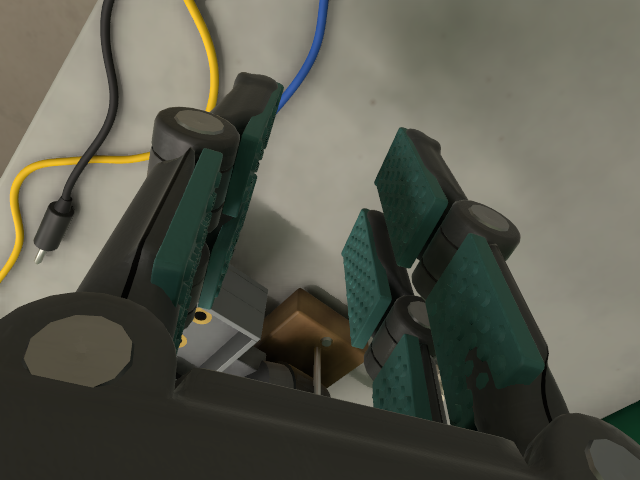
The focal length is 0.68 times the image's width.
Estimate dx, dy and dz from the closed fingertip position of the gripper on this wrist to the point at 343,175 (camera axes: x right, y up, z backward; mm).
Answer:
(14, 24, -108)

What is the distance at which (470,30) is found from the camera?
0.20 meters

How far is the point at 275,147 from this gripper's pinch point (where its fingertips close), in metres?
0.11

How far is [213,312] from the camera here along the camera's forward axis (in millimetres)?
201

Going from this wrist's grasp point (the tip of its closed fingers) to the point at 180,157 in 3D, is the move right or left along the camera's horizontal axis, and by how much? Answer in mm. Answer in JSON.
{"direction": "left", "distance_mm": 23}

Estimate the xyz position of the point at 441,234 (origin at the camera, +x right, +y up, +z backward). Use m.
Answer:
(0.027, 0.001, -0.096)

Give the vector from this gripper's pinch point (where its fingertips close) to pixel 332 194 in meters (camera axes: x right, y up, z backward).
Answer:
(0.008, 0.015, -0.114)

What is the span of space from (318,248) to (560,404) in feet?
0.67

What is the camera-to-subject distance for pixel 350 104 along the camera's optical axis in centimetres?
21.6

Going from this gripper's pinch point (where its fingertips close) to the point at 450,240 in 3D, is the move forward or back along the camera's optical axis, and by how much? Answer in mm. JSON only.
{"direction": "back", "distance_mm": 36}

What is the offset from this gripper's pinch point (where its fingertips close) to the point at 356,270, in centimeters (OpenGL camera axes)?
(1.3, -2.0, -0.7)

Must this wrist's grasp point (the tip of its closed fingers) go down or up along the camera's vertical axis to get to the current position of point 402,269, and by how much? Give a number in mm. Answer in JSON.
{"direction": "down", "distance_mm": 19}

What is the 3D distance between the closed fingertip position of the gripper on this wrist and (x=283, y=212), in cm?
12.2

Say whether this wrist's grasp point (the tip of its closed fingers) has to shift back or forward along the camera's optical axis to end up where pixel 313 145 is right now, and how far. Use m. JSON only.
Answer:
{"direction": "forward", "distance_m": 0.099}

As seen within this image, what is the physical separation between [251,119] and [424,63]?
13.8cm

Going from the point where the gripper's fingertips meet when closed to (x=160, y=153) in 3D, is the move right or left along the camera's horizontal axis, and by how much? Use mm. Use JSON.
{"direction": "left", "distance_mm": 28}

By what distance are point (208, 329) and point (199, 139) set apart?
171mm

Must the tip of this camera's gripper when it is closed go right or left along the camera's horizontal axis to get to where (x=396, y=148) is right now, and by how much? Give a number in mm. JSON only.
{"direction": "right", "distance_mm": 24}

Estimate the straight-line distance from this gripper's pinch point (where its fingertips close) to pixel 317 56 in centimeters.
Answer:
10.5

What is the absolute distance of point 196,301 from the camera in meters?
0.11
